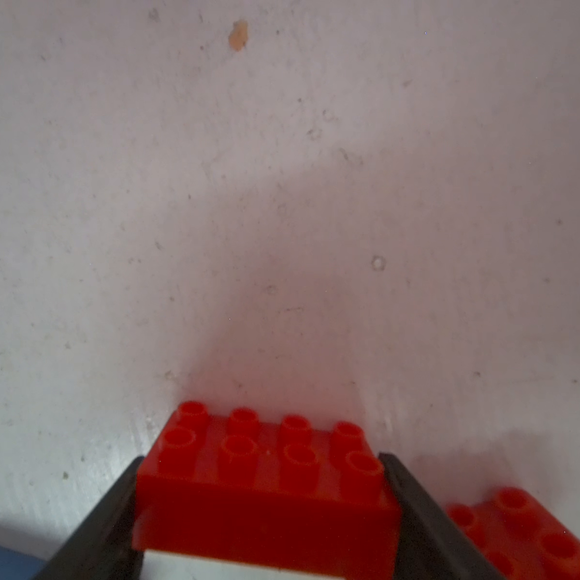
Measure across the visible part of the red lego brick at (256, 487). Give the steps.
True size ≈ 6.3 cm
Endpoints: (138, 471), (399, 508)
Size in the image = √((399 - 138)² + (508 - 471)²) = 264 px
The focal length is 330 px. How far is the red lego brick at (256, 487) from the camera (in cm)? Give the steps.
Distance = focal length × true size / size in the image = 330 × 6.3 / 264 = 7.9 cm
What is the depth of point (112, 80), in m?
0.099
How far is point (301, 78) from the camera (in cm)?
9.7
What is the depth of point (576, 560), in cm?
8.1
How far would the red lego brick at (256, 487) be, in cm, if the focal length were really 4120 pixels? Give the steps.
Distance = focal length × true size / size in the image = 4120 × 6.3 / 264 = 98.3 cm
